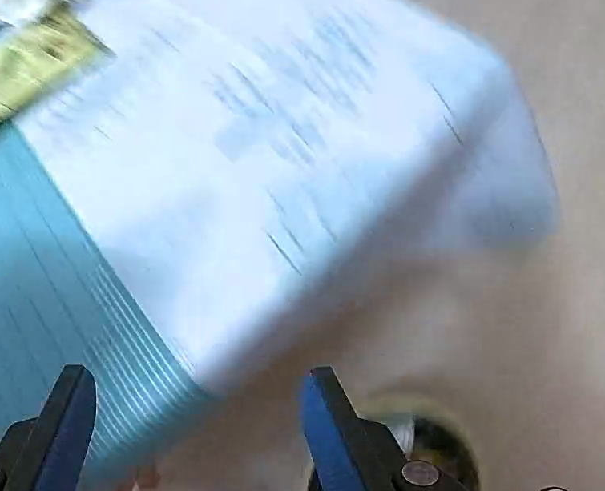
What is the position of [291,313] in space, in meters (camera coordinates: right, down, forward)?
(-0.006, 0.040, 0.287)

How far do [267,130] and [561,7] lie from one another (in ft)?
4.809

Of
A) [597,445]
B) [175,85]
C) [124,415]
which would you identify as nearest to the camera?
[124,415]

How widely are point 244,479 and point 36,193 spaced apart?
80.4 cm

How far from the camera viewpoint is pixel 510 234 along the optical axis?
44.7cm

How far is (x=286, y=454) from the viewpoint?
0.950 metres

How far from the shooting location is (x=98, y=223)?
12.73 inches

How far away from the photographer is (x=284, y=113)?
0.331m

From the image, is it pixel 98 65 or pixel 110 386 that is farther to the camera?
pixel 98 65

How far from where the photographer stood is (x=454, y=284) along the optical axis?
1.032 m

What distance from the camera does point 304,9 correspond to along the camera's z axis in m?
0.371

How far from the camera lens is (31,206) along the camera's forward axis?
13.48 inches

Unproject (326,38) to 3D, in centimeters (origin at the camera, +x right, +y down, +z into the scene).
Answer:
(2.4, -15.7, 35.3)

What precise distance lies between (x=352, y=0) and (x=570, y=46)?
3.993 ft

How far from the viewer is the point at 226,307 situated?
0.284m

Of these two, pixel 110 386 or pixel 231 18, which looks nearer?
pixel 110 386

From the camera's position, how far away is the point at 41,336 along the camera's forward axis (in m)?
0.295

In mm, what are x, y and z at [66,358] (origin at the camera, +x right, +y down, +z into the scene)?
(-151, 75, 286)

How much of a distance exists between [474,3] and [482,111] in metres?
1.296

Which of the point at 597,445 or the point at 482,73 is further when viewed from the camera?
the point at 597,445

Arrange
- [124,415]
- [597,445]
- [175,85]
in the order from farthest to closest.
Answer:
[597,445] → [175,85] → [124,415]

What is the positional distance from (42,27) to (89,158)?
0.181 meters

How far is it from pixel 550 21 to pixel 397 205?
138.6 cm
